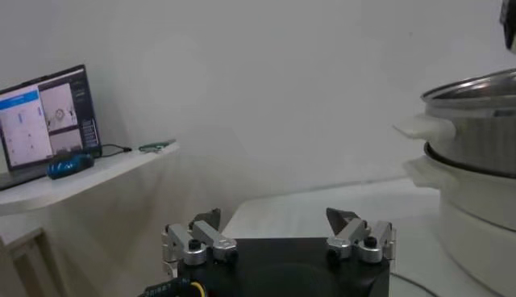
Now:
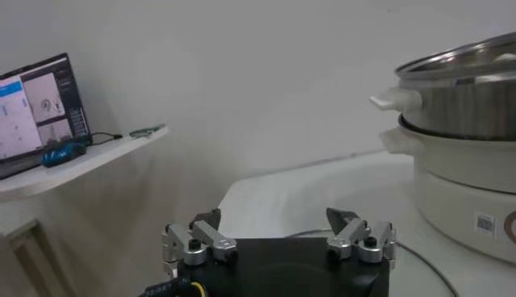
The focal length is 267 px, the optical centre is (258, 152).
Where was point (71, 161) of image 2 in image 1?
[77, 174]
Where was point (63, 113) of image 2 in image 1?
[75, 123]
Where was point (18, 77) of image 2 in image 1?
[36, 86]
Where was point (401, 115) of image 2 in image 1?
[428, 144]
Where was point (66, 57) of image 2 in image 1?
[83, 69]
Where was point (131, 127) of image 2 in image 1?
[142, 141]
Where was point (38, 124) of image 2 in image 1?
[50, 133]
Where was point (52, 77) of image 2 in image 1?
[68, 87]
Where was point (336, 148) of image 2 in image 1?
[350, 172]
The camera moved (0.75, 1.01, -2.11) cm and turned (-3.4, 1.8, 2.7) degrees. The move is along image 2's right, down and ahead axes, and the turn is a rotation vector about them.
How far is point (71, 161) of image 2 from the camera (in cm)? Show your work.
Same point in image 1: (77, 174)
Lens distortion: small
Corrected for the turn = (77, 174) rotated by (3.4, -1.8, -2.7) degrees = (66, 167)
Parallax in y = 167 - 161 = 6 px, too small to triangulate
Depth by eye ≈ 49.2 cm
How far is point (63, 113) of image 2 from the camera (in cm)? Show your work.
Same point in image 1: (75, 123)
Lens distortion: small
Corrected for the turn = (75, 123) rotated by (3.4, -1.8, -2.7) degrees = (59, 115)
Parallax in x = 59 - 63 = -4 px, too small to triangulate
Depth by eye ≈ 75.8 cm
